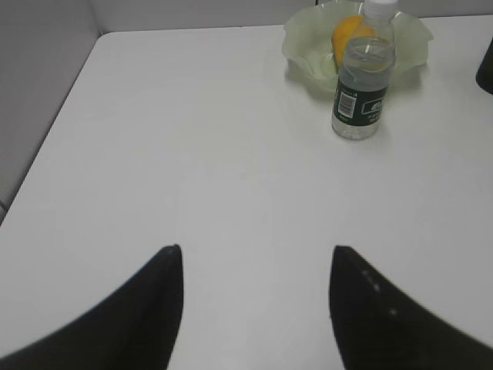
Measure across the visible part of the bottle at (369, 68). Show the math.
True size: about 5.4 cm
Edge pixels: (343, 61), (391, 74)
Size in pixels = sqrt((391 - 343)^2 + (74 - 61)^2) = 50 px
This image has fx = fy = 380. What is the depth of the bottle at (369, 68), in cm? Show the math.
Distance = focal length * true size / size in pixels = 380 * 5.4 / 50 = 41.0 cm
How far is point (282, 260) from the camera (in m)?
0.374
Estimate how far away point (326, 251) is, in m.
0.378
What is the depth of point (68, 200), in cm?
43.9
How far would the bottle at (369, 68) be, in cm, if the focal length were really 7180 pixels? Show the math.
Distance = focal length * true size / size in pixels = 7180 * 5.4 / 50 = 775.4 cm
